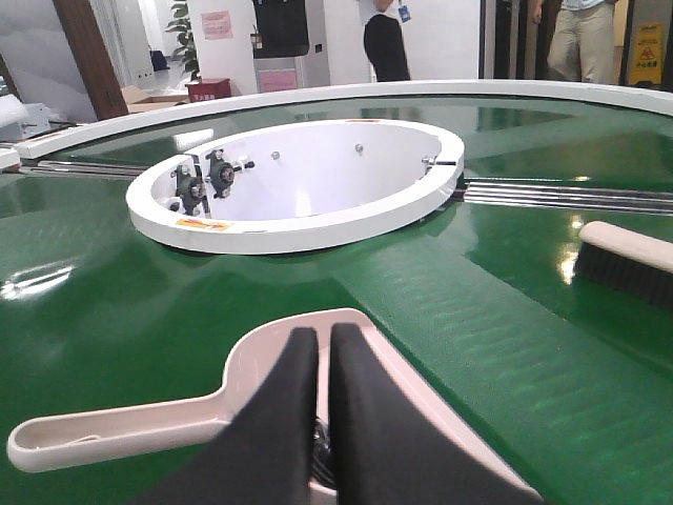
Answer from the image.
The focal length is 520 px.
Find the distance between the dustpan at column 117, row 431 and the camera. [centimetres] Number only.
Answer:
31.9
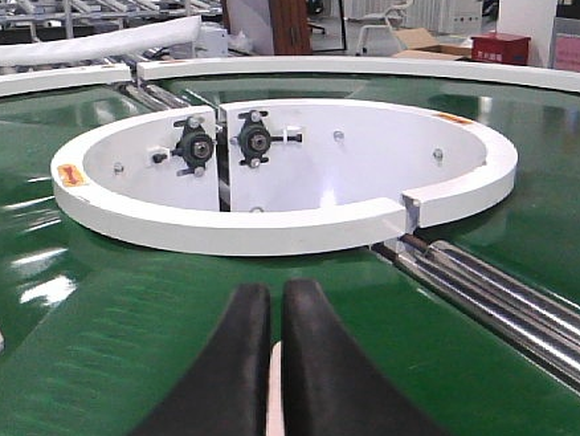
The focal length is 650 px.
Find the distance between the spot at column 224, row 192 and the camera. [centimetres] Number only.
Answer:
118.4
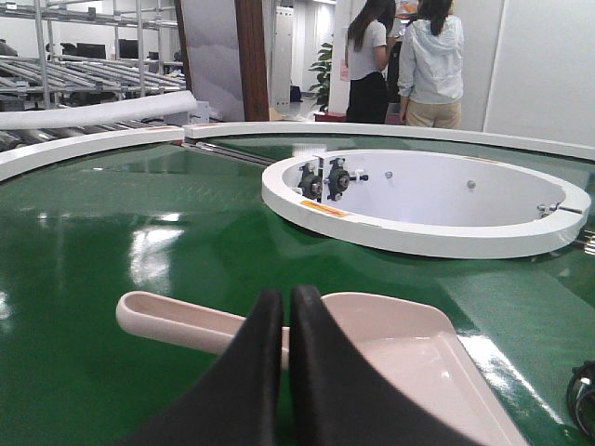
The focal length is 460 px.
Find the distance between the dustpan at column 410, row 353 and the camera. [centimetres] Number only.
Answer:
40.8
